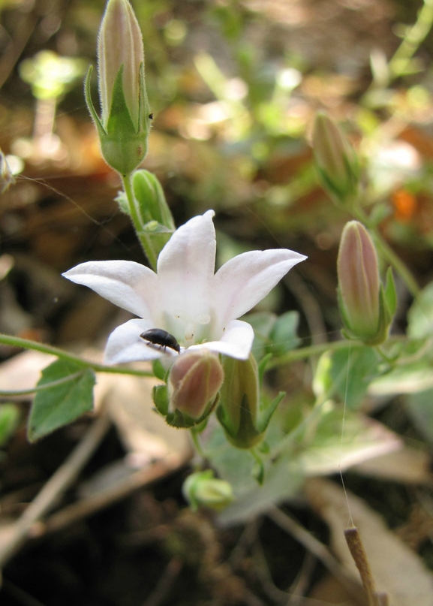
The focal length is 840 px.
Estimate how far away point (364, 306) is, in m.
0.097
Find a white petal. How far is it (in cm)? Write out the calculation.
Location: (188, 266)
Opposite edges: (175, 314), (199, 215)
Span in the image = √((199 − 175)² + (314 − 215)²) = 102 px
Real span ≈ 1.1 cm
Depth = focal length × real span / span in the image = 840 × 1.1 / 102 = 9.1 cm
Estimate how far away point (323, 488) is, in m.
0.132
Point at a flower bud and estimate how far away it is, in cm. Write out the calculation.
Location: (362, 287)
Opposite edges: (350, 221), (373, 344)
Span in the image = √((373 − 350)² + (344 − 221)²) = 125 px
Real span ≈ 1.4 cm
Depth = focal length × real span / span in the image = 840 × 1.4 / 125 = 9.4 cm
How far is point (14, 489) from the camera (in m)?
0.132
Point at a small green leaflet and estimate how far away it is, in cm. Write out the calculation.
Location: (61, 398)
Opposite edges: (30, 440), (83, 366)
Span in the image = √((83 − 30)² + (440 − 366)²) = 91 px
Real span ≈ 1.1 cm
Depth = focal length × real span / span in the image = 840 × 1.1 / 91 = 10.2 cm
